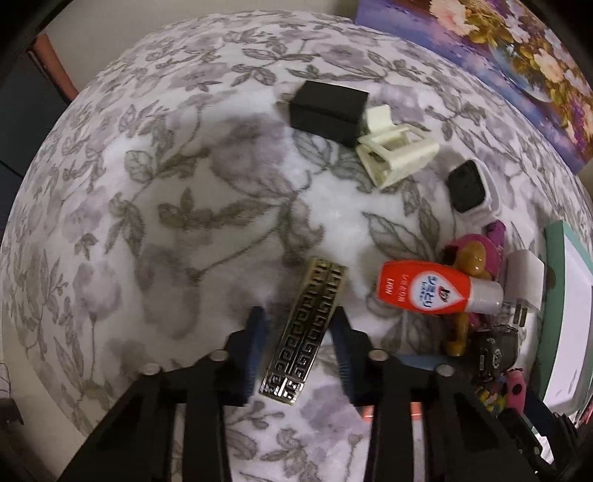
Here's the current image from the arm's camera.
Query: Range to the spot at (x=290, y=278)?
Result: The camera is 130 mm from the spot at (x=290, y=278).
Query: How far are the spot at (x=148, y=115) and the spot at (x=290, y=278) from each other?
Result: About 218 mm apart.
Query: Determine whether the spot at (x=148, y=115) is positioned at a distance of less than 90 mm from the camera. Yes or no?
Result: no
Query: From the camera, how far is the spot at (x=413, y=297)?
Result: Roughly 105 mm.
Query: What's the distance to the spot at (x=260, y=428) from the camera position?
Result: It's 108 mm away.
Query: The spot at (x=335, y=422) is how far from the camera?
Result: The depth is 109 mm.
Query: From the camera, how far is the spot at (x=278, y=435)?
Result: Maybe 107 mm.
